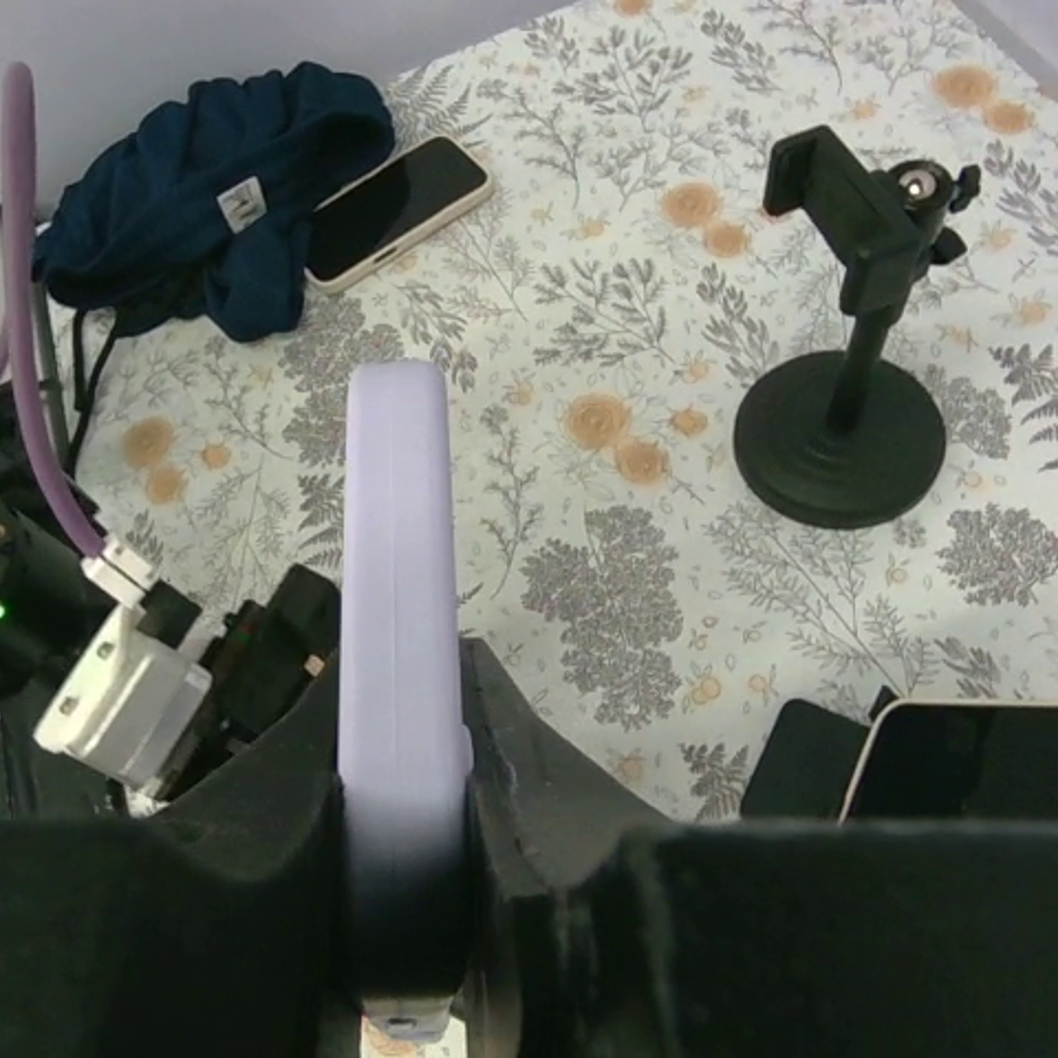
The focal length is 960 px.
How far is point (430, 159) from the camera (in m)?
0.701
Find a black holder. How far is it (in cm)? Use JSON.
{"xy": [838, 430], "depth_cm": 52.4}
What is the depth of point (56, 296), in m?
0.669
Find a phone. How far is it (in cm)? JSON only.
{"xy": [430, 186], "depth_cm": 69.0}
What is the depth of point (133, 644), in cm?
28.6
